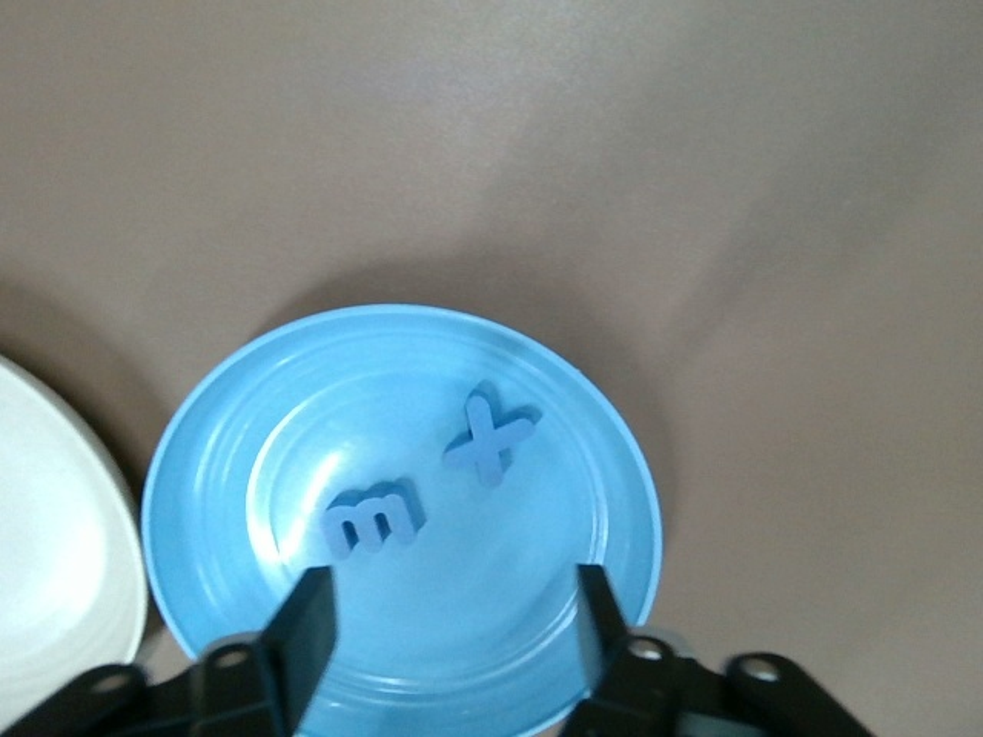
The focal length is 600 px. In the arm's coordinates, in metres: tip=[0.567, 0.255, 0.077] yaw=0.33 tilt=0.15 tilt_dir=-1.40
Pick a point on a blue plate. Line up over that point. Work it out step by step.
Blue plate: at (415, 449)
Spot straight below the gripper: (470, 469)
Offset right in the image ≈ -0.022 m
Offset up in the image ≈ 0.009 m
Image right, in the arm's axes = (cos(yaw), sin(yaw)) = (cos(0.33), sin(0.33)) = (0.946, 0.324)
Image up, in the arm's axes = (-sin(yaw), cos(yaw)) = (-0.324, 0.946)
Move = offset right * image right + offset up * image up = -0.022 * (0.946, 0.324) + 0.009 * (-0.324, 0.946) = (-0.024, 0.001) m
New position = tip + move = (0.567, 0.255) + (-0.024, 0.001) = (0.543, 0.256) m
Distance to move = sqrt((-0.024)^2 + 0.001^2) = 0.024 m
Lined up already (within 0.02 m)? 0.024 >= 0.02, so no
